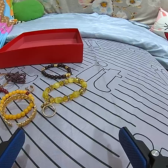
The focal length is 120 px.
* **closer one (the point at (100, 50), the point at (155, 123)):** point at (155, 123)
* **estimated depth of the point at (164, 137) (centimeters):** 14
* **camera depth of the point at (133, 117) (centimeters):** 17
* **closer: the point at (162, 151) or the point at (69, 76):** point at (162, 151)
